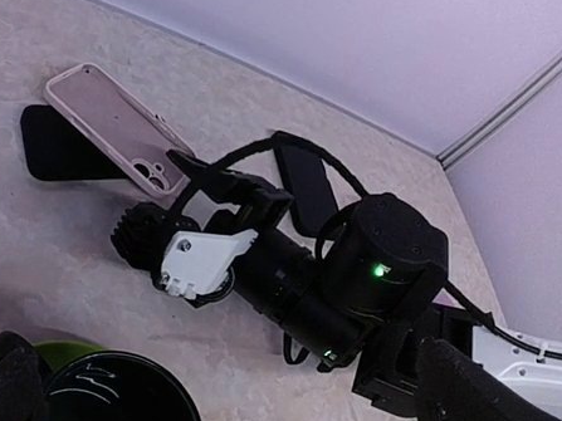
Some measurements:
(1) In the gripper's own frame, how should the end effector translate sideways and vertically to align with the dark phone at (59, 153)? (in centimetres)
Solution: 13.9 centimetres to the left, 7.1 centimetres down.
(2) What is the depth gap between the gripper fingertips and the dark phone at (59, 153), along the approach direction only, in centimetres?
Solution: 26.3 centimetres.
